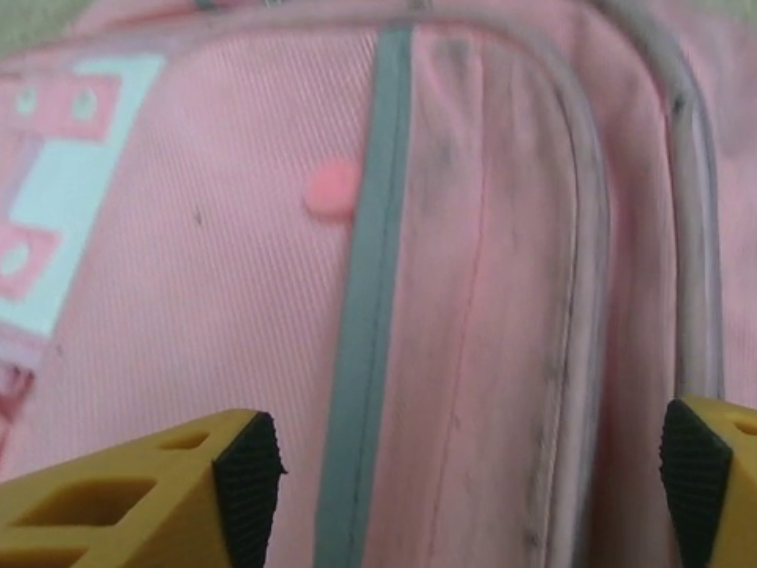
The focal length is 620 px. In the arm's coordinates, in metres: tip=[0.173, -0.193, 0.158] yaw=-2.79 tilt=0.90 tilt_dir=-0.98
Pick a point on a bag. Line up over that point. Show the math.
Bag: at (445, 220)
Spot straight below the gripper: (499, 437)
Gap right in the image ≈ -0.011 m
Gap up in the image ≈ 0.043 m
Image right, in the arm's axes = (cos(yaw), sin(yaw)) = (cos(-2.79), sin(-2.79)) = (-0.939, -0.344)
Image up, in the arm's axes = (-sin(yaw), cos(yaw)) = (0.344, -0.939)
Move = gap right × image right + gap up × image up = -0.011 × (-0.939, -0.344) + 0.043 × (0.344, -0.939) = (0.025, -0.037) m
New position = tip + move = (0.173, -0.193) + (0.025, -0.037) = (0.198, -0.230) m
Distance to move = √(0.025² + (-0.037)²) = 0.045 m
Lined up to begin with (within 0.02 m)? 0.045 ≥ 0.02, so no
